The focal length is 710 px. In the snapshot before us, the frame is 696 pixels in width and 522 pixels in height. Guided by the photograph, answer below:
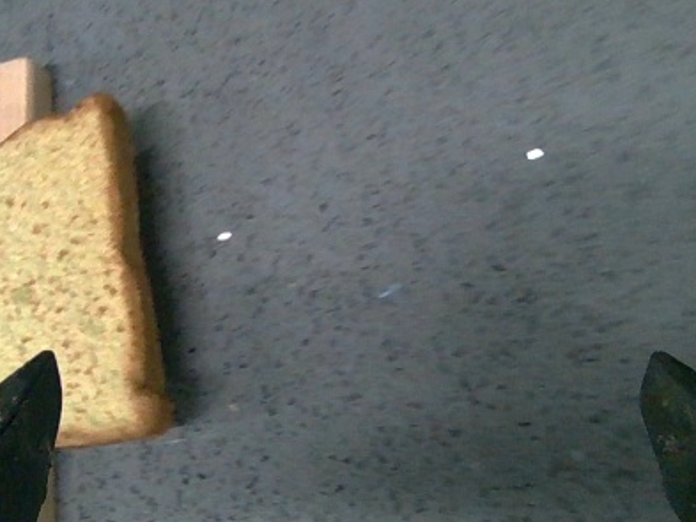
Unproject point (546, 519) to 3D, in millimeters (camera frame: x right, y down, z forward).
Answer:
(54, 71, 204)

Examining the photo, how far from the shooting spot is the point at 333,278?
233 millimetres

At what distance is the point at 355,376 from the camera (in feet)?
0.734

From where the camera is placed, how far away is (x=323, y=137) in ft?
0.808

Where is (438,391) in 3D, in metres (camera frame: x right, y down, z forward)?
(0.027, 0.039, 0.218)

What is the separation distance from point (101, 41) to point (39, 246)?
0.101m

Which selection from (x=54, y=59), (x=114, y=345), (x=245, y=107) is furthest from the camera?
(x=54, y=59)

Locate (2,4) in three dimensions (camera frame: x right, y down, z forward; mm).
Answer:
(-154, -115, 294)

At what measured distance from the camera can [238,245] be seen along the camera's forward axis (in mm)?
242

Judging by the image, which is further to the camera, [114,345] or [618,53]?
[618,53]

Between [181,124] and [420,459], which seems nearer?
[420,459]

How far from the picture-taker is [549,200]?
0.740 feet

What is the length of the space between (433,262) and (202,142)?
0.314ft

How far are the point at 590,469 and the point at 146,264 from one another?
0.511ft

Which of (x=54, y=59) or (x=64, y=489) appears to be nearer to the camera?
(x=64, y=489)

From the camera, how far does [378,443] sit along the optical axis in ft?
0.714

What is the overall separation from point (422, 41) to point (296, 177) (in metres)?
0.066

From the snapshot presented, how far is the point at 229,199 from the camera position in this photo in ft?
0.812

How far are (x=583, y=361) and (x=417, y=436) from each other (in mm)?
53

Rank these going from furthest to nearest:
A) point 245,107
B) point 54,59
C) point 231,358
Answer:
point 54,59 > point 245,107 > point 231,358

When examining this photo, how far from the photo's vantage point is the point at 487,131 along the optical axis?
0.772 feet

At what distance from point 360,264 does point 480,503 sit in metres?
0.079

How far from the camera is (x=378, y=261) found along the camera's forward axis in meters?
0.231
